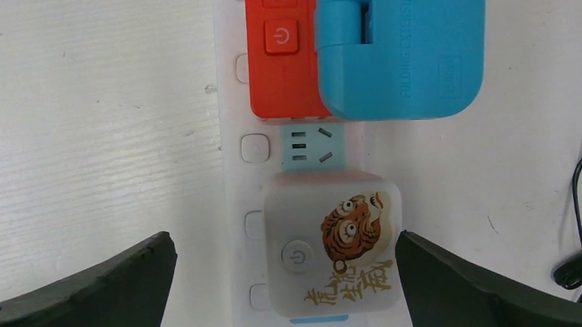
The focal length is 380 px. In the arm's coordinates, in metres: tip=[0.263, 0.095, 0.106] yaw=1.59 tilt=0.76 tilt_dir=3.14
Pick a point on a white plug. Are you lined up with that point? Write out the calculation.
White plug: pixel (331, 210)
Going straight down, the gripper lands at: (285, 239)
Offset right in the image ≈ 0.017 m
Offset up in the image ≈ 0.013 m
Image right, in the arm's axes = (cos(yaw), sin(yaw)) = (cos(1.59), sin(1.59)) = (-0.019, 1.000)
Image up, in the arm's axes = (-sin(yaw), cos(yaw)) = (-1.000, -0.019)
Move = offset right × image right + offset up × image up = 0.017 × (-0.019, 1.000) + 0.013 × (-1.000, -0.019) = (-0.013, 0.017) m
Target = tip + move = (0.263, 0.095) + (-0.013, 0.017) = (0.250, 0.112) m
Length of the move = √((-0.013)² + 0.017²) = 0.021 m
Lined up (within 0.02 m)? 0.021 ≥ 0.02, so no
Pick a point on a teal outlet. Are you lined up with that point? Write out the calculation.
Teal outlet: pixel (313, 143)
Going straight down, the gripper lands at: (285, 239)
Offset right in the image ≈ 0.015 m
Offset up in the image ≈ 0.039 m
Image right, in the arm's axes = (cos(yaw), sin(yaw)) = (cos(1.59), sin(1.59)) = (-0.019, 1.000)
Image up, in the arm's axes = (-sin(yaw), cos(yaw)) = (-1.000, -0.019)
Move = offset right × image right + offset up × image up = 0.015 × (-0.019, 1.000) + 0.039 × (-1.000, -0.019) = (-0.039, 0.014) m
Target = tip + move = (0.263, 0.095) + (-0.039, 0.014) = (0.224, 0.109) m
Length of the move = √((-0.039)² + 0.014²) = 0.041 m
Lined up (within 0.02 m)? 0.041 ≥ 0.02, so no
